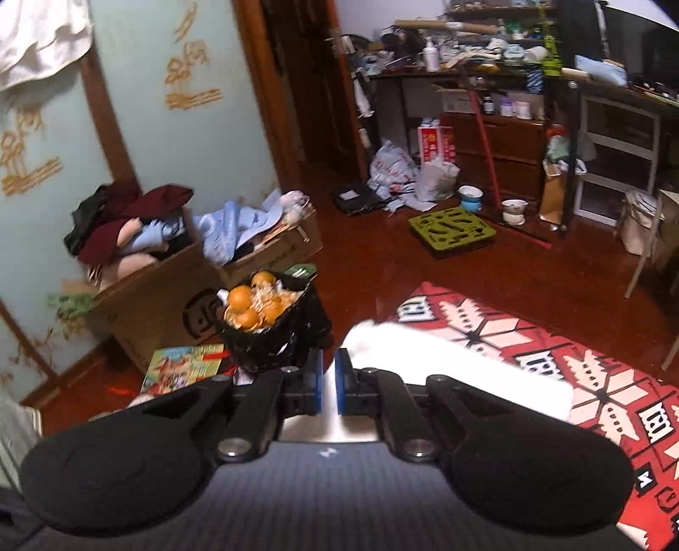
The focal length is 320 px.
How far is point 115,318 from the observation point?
77.5 cm

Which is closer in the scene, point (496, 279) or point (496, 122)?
point (496, 279)

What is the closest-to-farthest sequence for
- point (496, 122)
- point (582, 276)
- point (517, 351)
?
point (517, 351)
point (582, 276)
point (496, 122)

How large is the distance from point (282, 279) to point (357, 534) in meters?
0.86

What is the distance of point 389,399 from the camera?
75 millimetres

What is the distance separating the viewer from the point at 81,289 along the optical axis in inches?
32.21

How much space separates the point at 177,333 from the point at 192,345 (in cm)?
7.9

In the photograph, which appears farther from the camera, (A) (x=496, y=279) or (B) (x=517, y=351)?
(A) (x=496, y=279)

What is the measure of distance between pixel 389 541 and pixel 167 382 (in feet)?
3.13

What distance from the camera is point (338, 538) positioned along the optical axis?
35 mm

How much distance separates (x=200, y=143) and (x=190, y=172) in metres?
0.14

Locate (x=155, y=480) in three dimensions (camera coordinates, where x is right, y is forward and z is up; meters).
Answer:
(-0.031, 0.042, -0.036)

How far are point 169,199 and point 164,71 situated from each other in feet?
1.99

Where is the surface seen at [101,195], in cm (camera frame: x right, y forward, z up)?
(-73.9, 81.4, 27.3)

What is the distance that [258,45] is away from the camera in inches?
44.18

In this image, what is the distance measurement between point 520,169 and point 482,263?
0.56 metres

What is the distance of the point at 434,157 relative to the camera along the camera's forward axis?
5.230 ft

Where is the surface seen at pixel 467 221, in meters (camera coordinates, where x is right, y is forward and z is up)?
(0.632, 1.304, 0.256)

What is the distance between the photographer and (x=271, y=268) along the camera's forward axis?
1.18 metres

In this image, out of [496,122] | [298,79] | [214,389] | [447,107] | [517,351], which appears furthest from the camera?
[298,79]

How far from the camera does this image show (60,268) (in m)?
0.88

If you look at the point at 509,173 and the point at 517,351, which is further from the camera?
the point at 509,173

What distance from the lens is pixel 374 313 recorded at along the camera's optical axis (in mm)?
1034
